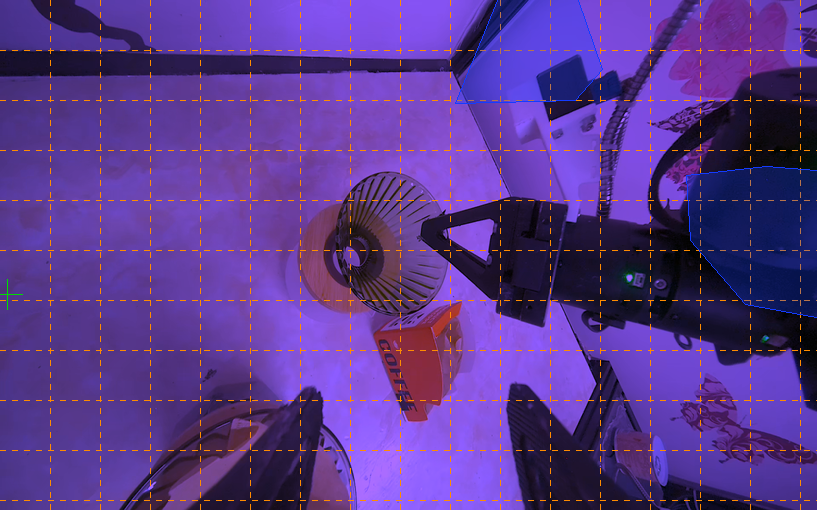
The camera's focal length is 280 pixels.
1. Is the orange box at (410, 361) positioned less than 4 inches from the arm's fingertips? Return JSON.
{"answer": false}
